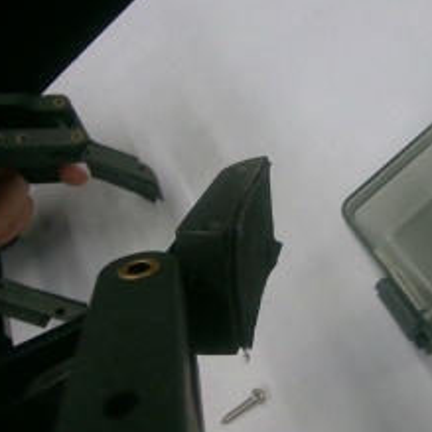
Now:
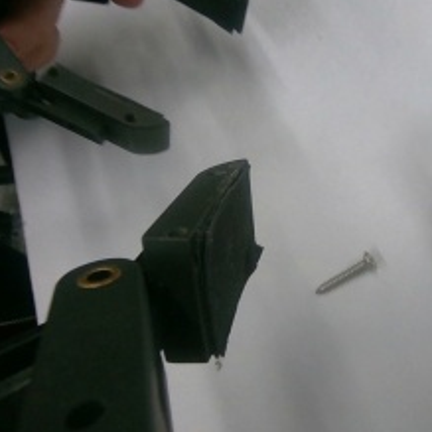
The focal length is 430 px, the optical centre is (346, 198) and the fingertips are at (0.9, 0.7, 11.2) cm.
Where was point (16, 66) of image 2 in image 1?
out of view
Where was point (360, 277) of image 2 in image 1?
[252, 410]
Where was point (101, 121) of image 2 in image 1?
[39, 315]
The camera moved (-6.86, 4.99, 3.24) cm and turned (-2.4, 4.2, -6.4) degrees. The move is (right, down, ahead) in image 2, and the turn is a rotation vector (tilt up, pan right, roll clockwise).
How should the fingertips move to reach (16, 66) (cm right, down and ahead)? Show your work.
Match in image 1: out of view, so can't triangulate
Depth by eye: about 13.5 cm
Right of the camera: about -10.5 cm
Down from the camera: about -4.2 cm
From the fingertips = (right, down, depth) - fingertips = (-10.5, -4.2, 13.5) - (0.9, 0.7, 11.2) = (-11.4, -4.9, 2.3) cm
Between the fingers? no
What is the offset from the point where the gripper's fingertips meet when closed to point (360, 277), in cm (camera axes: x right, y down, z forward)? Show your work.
Match in image 1: (252, 410)
Lens distortion: small
With the camera's turn undone = (252, 410) rotated by (2.4, -4.2, 6.4) degrees = (198, 379)
Shift in x = 198 - 360 = -162 px
Pixels from centre = 198 - 346 = -148 px
Depth = (focal length * move right - pixels from centre * move ahead) / shift = (430 * (-6.86) - (-148) * 3.24) / (-162) = (-2949.8 - (-479.52)) / (-162) = -2470.28 / (-162) = 15.2 cm
Right of the camera = (x - centre x) * depth / focal length = (360 - 346) * 15.2 / 430 = 0.5 cm
Down from the camera = (y - centre y) * depth / focal length = (277 - 198) * 15.2 / 430 = 2.8 cm
From the fingertips = (right, down, depth) - fingertips = (0.5, 2.8, 15.2) - (0.9, 0.7, 11.2) = (-0.4, 2.1, 4.0) cm
Between the fingers? no
